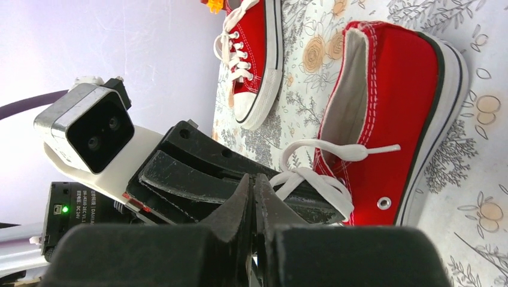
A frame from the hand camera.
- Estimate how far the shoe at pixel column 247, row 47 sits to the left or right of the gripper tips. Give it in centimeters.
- 1.2 centimeters to the left.
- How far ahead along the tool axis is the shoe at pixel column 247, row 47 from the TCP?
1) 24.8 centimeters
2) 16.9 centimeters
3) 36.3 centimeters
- 1
